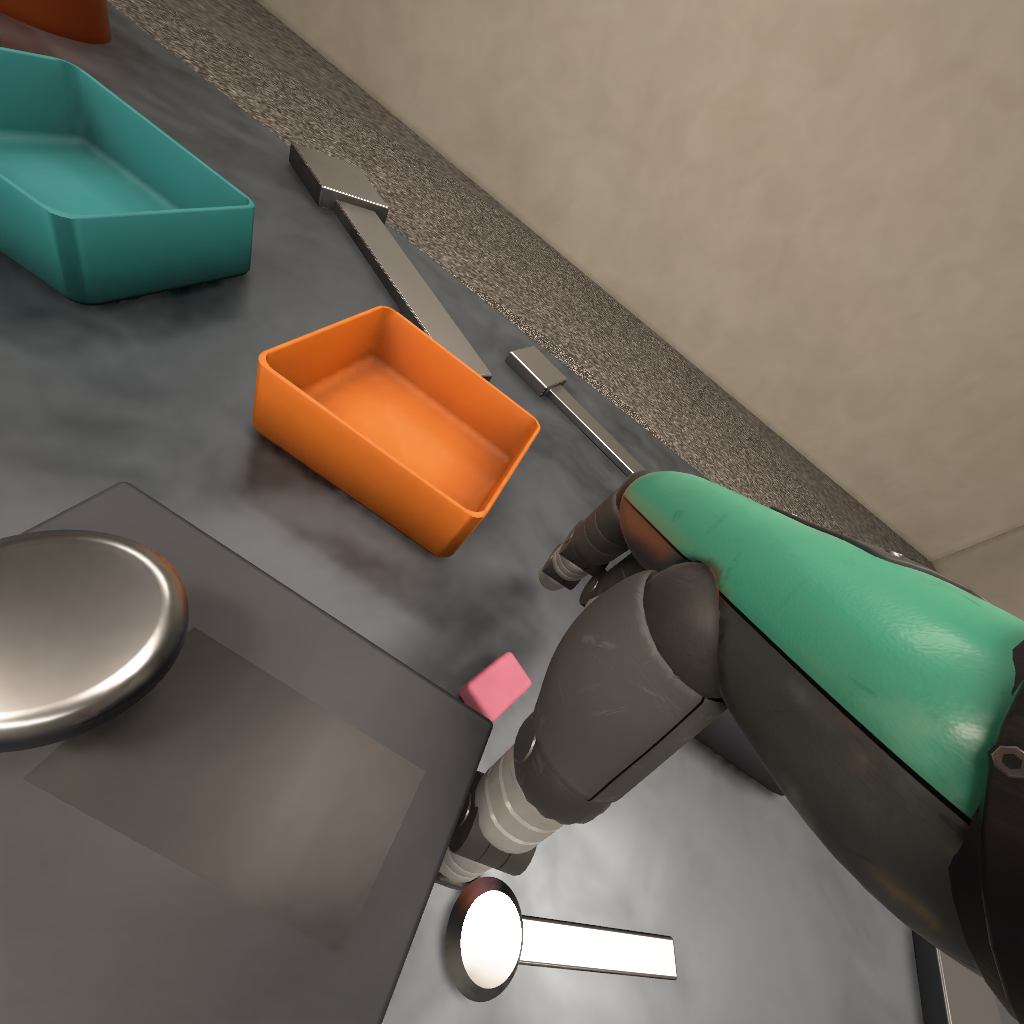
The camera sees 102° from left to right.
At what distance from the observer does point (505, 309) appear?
102.24 inches

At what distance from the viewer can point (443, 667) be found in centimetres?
21.4

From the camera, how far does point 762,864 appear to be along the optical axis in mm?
245

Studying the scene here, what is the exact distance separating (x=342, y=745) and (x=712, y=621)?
0.095 metres

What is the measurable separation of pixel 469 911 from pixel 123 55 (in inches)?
28.50

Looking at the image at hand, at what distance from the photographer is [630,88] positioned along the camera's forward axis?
124.61 inches

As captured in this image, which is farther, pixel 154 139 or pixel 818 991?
pixel 154 139

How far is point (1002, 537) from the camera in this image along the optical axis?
4.124 metres

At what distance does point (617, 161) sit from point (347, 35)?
2584mm

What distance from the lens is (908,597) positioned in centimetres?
6.4

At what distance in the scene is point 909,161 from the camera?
2920mm

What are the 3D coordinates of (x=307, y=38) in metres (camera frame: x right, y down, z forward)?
(-1.814, -4.201, 3.645)

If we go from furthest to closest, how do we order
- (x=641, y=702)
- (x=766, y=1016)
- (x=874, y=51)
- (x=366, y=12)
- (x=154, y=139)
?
(x=366, y=12), (x=874, y=51), (x=154, y=139), (x=766, y=1016), (x=641, y=702)

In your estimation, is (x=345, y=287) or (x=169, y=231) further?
(x=345, y=287)

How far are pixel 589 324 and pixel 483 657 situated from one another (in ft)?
11.336

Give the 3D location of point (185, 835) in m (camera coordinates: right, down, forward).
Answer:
(-0.067, 0.066, 0.084)

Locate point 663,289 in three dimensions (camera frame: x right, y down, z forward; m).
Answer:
(1.428, -2.098, 3.873)

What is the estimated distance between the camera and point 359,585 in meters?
0.216

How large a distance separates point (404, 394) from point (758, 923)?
389mm

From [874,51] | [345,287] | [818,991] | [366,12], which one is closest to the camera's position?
[818,991]

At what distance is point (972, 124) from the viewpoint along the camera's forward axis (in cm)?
273.7

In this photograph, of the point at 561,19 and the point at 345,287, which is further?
the point at 561,19

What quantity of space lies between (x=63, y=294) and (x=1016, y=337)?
17.682 feet
